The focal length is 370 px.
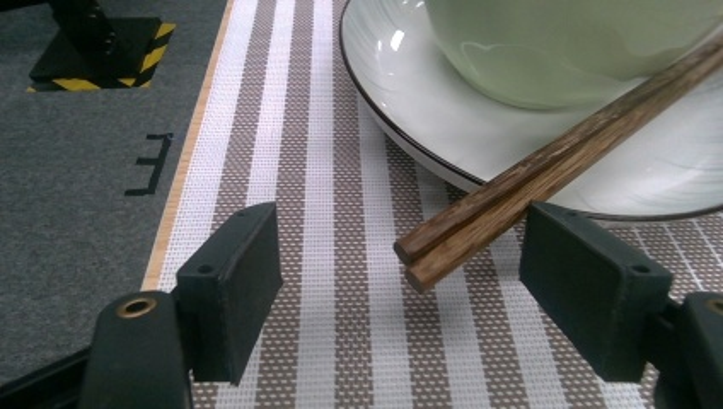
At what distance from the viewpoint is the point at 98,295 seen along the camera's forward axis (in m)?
0.73

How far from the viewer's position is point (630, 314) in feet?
0.21

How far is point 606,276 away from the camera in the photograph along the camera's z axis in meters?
0.07

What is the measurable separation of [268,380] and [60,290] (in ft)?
2.80

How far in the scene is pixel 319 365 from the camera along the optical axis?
11.1cm

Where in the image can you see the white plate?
(410, 94)

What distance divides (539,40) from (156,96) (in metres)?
1.15

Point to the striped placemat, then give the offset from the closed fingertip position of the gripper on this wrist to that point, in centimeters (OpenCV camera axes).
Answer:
(324,256), offset (-2.3, 1.1, 1.7)

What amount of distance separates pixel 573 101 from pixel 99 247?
3.002 feet

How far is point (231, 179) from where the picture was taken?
147mm

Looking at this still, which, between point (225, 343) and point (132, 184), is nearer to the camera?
point (225, 343)

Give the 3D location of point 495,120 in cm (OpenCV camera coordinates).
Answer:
(5.8, -3.7, 16.1)

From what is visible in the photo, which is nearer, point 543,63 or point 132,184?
point 543,63

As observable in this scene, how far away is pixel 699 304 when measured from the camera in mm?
59

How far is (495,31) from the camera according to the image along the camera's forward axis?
124 mm

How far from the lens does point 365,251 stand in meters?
0.13

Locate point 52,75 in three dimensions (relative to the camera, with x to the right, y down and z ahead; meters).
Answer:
(-0.903, -0.374, 1.067)

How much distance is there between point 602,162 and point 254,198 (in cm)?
14.1

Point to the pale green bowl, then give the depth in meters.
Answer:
(553, 43), 0.118 meters

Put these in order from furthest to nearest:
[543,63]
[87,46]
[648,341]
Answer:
[87,46] > [543,63] > [648,341]
